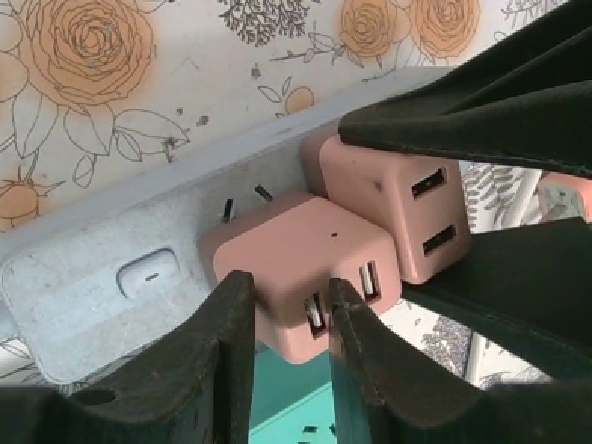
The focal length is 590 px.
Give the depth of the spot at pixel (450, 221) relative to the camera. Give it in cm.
Roughly 16.8 centimeters.
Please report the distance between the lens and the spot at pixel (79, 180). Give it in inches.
Roughly 7.3 inches.
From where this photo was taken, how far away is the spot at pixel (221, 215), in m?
Roughly 0.182 meters.
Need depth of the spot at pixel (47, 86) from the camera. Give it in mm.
Roughly 174 millimeters.
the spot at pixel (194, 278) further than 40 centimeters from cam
No.
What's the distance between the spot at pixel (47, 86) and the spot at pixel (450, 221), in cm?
Roughly 12.4 centimeters.
